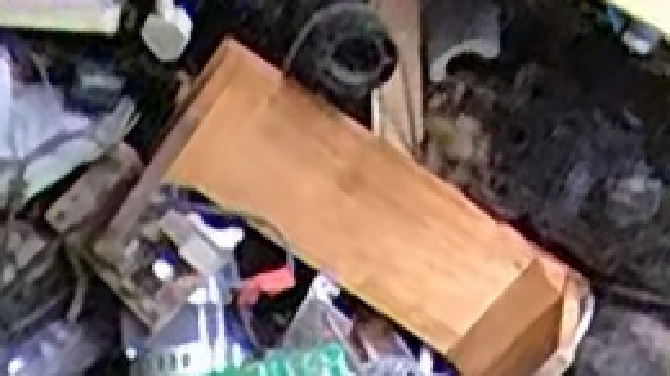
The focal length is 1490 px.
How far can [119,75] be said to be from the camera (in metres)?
1.05

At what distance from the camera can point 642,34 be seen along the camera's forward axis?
3.103ft

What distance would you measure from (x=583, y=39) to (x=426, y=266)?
0.612 ft

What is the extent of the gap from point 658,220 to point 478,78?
174mm

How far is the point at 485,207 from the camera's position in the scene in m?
1.02

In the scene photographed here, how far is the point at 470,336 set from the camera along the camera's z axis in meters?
1.02

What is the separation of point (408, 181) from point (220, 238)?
0.14m

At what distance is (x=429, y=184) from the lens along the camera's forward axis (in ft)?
3.32

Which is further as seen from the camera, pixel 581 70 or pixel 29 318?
pixel 29 318

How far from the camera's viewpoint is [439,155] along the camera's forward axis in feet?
3.32

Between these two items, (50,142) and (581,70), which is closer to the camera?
(581,70)

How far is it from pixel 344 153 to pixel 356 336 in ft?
0.46

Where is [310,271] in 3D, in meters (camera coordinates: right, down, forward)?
(-0.017, 0.059, 1.062)

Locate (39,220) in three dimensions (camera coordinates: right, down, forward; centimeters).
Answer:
(-21.4, 2.3, 107.4)

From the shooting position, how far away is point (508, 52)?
103.3cm

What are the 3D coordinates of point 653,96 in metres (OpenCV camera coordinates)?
(0.199, -0.057, 0.958)

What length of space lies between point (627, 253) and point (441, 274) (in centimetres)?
12.4

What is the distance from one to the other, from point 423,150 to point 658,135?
156 millimetres

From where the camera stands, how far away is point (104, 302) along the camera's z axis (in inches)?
41.25

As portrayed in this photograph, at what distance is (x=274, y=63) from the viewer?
1.02 metres
